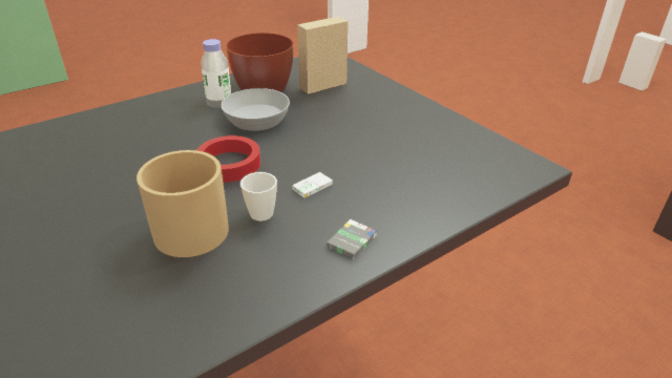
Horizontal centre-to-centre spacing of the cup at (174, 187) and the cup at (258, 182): 3.9 inches
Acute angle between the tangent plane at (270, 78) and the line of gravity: 12°
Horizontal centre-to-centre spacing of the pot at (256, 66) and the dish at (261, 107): 5.4 inches
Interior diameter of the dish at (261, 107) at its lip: 4.7 inches
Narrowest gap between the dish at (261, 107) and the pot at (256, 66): 0.7 inches
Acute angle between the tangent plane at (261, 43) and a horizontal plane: 85°
